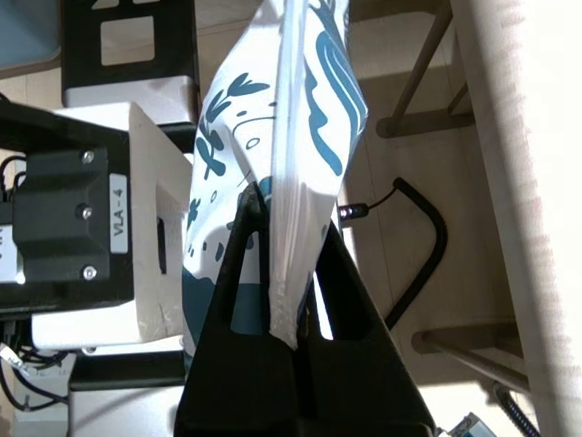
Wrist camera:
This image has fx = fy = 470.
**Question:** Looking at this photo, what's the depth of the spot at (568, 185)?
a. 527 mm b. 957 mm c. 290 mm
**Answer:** c.

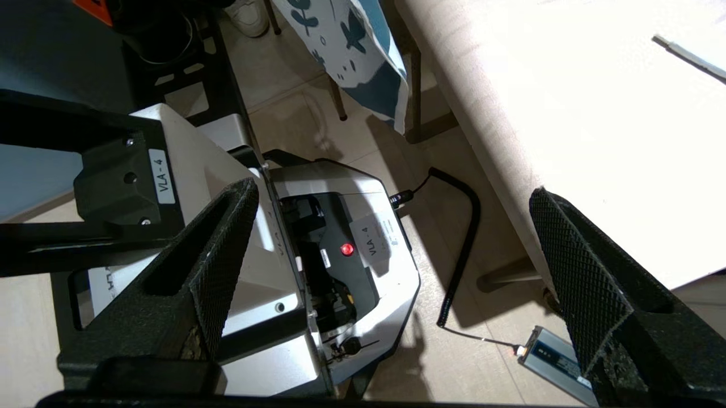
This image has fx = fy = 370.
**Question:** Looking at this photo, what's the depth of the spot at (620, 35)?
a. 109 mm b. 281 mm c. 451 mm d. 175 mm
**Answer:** b.

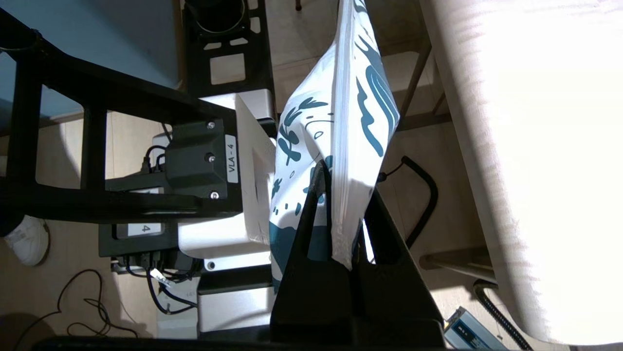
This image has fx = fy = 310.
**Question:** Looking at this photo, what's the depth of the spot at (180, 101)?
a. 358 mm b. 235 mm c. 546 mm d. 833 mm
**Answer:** b.

